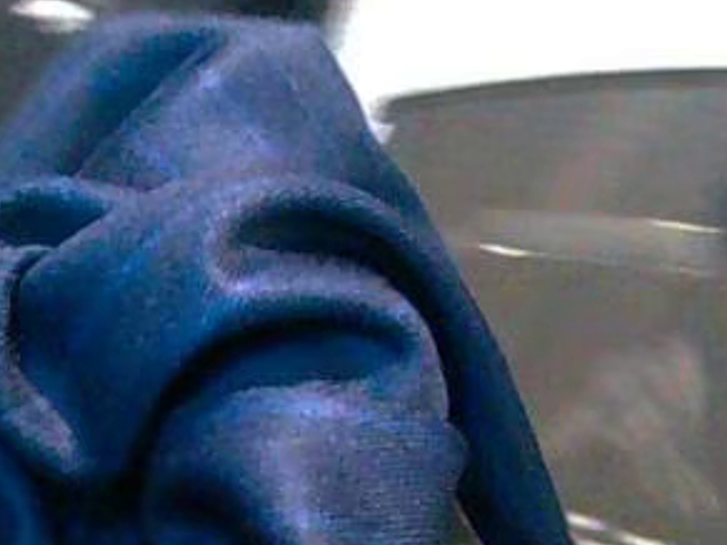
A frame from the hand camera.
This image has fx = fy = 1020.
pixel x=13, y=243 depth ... 0.099 m
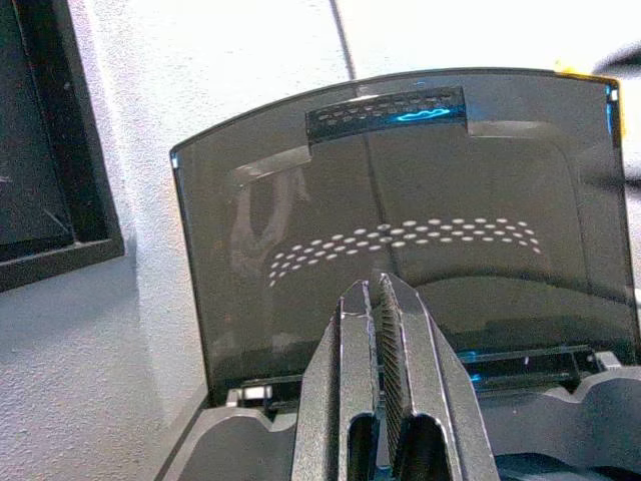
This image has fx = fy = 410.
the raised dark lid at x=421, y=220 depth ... 0.421 m
